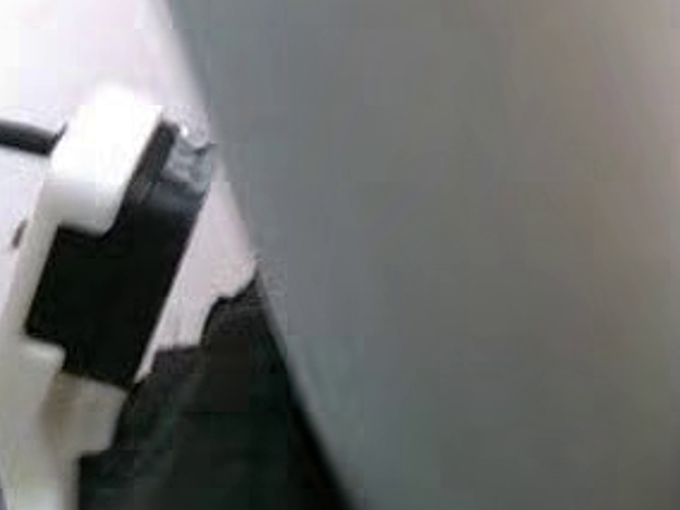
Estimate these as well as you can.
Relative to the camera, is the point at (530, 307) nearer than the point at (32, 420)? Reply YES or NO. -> YES
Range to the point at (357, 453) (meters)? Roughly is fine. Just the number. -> 0.07
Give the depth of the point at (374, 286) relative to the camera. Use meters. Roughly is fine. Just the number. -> 0.06
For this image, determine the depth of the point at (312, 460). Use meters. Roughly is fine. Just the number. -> 0.07
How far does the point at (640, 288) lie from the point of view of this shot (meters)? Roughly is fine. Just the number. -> 0.06
